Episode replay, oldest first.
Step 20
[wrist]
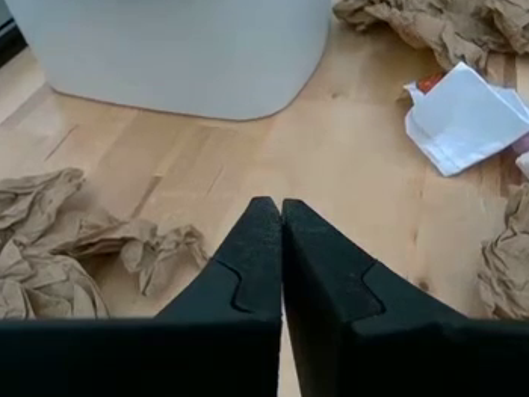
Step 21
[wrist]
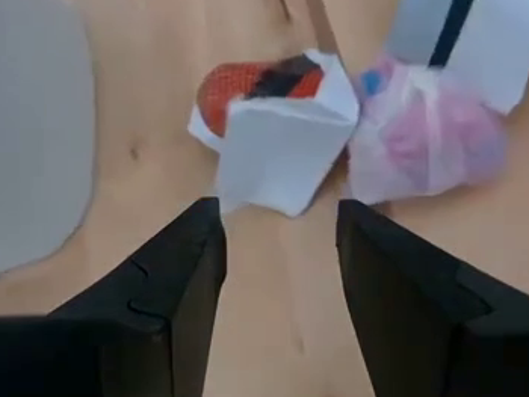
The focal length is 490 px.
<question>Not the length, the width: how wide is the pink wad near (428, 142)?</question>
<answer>2 inches</answer>
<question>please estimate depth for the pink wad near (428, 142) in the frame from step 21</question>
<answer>6 inches</answer>
